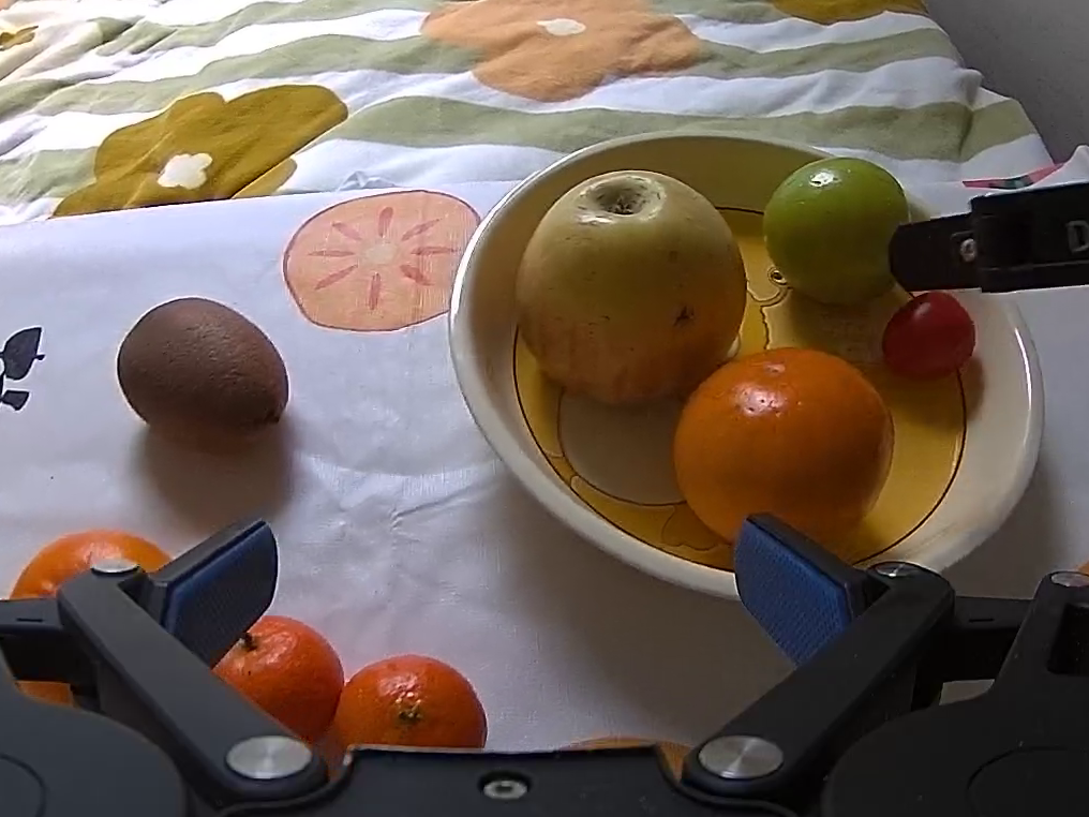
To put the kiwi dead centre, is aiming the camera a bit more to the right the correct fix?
no
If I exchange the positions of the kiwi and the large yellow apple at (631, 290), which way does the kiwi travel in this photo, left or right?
right
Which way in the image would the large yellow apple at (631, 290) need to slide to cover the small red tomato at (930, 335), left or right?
right
